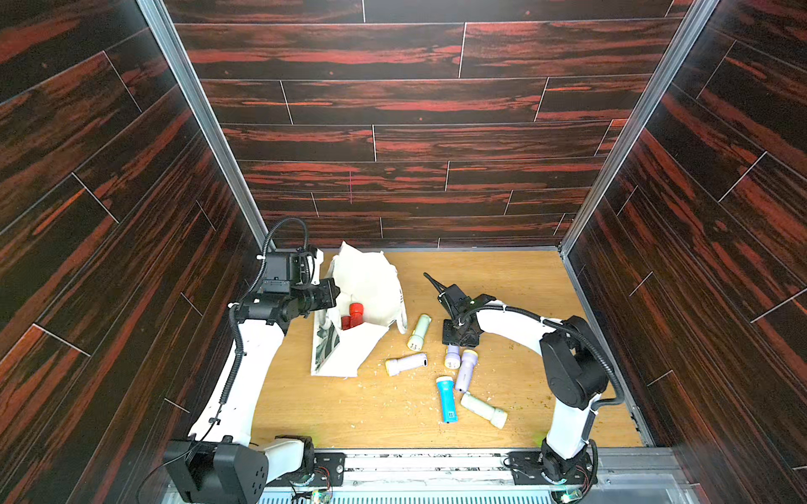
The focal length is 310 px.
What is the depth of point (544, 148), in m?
0.921
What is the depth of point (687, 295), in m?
0.716
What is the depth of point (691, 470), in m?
0.732
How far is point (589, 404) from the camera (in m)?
0.535
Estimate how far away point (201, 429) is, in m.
0.395
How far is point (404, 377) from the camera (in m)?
0.898
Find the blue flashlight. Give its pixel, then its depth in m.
(446, 385), 0.853 m
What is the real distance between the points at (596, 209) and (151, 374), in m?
1.363
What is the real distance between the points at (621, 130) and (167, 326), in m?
1.317
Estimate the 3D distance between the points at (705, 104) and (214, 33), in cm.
111.3
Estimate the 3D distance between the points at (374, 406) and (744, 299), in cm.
84.3
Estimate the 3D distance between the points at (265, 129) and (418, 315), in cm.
71.8
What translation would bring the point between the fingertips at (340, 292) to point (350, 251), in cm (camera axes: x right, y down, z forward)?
1.4, -10.8, 6.8
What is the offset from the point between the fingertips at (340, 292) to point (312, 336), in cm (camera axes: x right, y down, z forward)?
-11.2, 13.6, 14.7
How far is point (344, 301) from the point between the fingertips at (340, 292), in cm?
24.4
